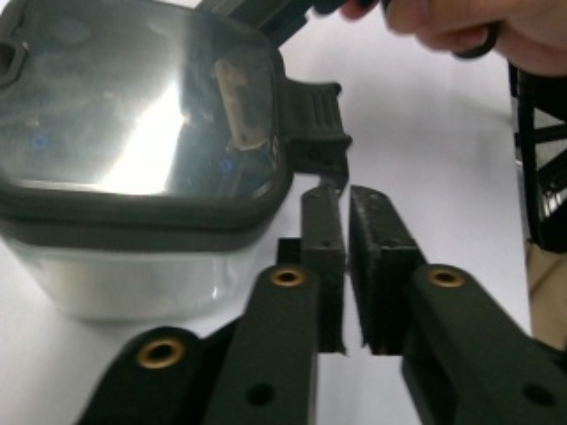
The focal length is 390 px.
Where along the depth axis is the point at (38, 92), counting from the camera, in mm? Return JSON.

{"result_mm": 92}

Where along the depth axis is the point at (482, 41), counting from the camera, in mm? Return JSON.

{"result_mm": 173}

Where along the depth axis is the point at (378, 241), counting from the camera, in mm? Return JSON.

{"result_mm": 80}

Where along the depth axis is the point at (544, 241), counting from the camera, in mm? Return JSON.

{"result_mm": 422}

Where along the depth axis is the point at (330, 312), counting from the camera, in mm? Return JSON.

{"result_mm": 81}

